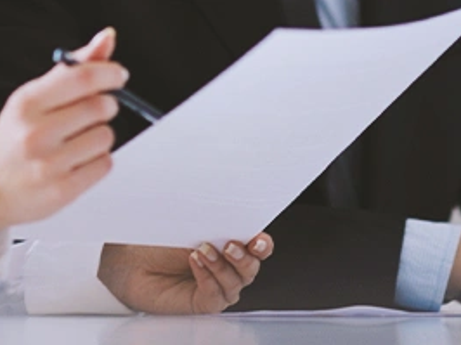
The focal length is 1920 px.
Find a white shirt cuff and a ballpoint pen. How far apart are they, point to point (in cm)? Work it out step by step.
White shirt cuff: at (64, 279), depth ≈ 118.6 cm
Ballpoint pen: at (116, 92), depth ≈ 89.2 cm
Difference in the image plane ≈ 10.7 cm
Depth difference = 118.6 − 89.2 = 29.4 cm
Distance = √(difference in the image plane² + depth difference²) = √(10.7² + 29.4²) = 31.3 cm
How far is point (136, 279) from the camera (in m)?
1.243
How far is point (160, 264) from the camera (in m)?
1.249
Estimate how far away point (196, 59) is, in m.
1.778
